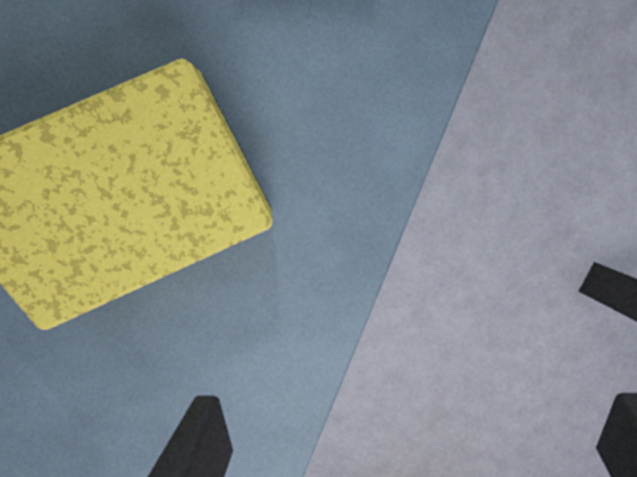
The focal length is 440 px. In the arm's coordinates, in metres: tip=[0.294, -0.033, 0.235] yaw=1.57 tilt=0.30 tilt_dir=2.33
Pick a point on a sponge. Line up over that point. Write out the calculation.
Sponge: pixel (104, 195)
Going straight down, the gripper lands at: (345, 278)
Gap right in the image ~ -0.102 m
Gap up in the image ~ 0.054 m
Image right, in the arm's axes = (cos(yaw), sin(yaw)) = (cos(1.57), sin(1.57)) = (0.001, 1.000)
Image up, in the arm's axes = (-sin(yaw), cos(yaw)) = (-1.000, 0.001)
Move = gap right * image right + gap up * image up = -0.102 * (0.001, 1.000) + 0.054 * (-1.000, 0.001) = (-0.054, -0.102) m
Target = tip + move = (0.294, -0.033) + (-0.054, -0.102) = (0.240, -0.135) m
Length of the move = sqrt((-0.054)**2 + (-0.102)**2) = 0.115 m
Lined up before the move (within 0.02 m)? 0.115 >= 0.02, so no
